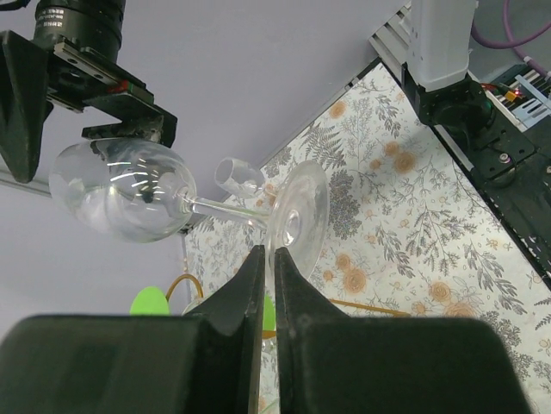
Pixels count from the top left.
Depth reading at the surface at (x=377, y=199) in cm?
59.0cm

Camera distance of the surface at (x=406, y=208) in cm?
54.9cm

Which is further into the scene, the surface at (x=64, y=28) or the surface at (x=463, y=172)?
the surface at (x=463, y=172)

What's the distance to the surface at (x=237, y=190) from the camera position in cm?
63.4cm

The surface at (x=61, y=71) is it farther from camera than the surface at (x=403, y=23)? Write 1 for yes and 0 for no.
0

